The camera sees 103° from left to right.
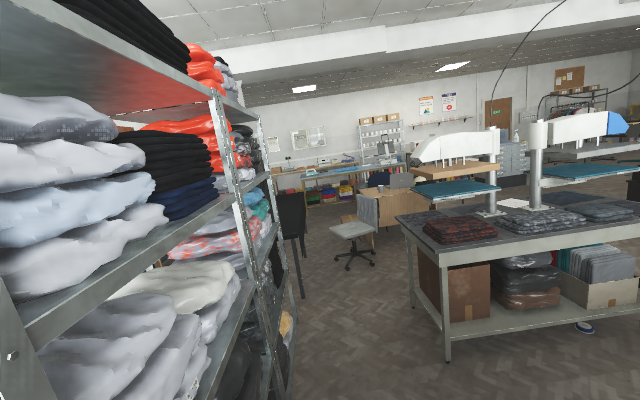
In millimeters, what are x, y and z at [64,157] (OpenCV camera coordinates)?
(-411, -68, 412)

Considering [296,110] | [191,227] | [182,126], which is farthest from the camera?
[296,110]

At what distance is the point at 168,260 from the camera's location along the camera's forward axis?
3.97 metres

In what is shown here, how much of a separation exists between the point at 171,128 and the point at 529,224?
1945 millimetres

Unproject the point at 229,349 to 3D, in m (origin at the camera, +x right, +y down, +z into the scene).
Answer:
(-0.286, 0.473, 0.810)

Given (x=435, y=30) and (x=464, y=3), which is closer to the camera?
(x=464, y=3)

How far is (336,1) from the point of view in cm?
251.9

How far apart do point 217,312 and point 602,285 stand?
2.33 m

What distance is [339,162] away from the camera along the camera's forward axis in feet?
26.01

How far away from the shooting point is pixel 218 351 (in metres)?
0.79

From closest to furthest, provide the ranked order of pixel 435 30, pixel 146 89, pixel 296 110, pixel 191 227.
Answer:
pixel 191 227 < pixel 146 89 < pixel 435 30 < pixel 296 110

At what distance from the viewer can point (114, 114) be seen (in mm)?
1030

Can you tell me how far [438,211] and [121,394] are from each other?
2112 mm

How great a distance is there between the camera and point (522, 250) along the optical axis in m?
1.50

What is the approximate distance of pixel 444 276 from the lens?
5.063 ft

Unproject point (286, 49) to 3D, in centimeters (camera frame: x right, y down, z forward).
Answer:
(-42.5, -190.8, 324.8)

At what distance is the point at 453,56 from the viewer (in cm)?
529.0

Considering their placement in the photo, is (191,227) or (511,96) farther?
(511,96)

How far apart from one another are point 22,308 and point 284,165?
783.6 cm

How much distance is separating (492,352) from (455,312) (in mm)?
352

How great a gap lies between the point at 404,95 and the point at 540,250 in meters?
7.22

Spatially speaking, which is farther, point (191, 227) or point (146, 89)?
point (146, 89)

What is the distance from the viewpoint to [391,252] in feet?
11.08
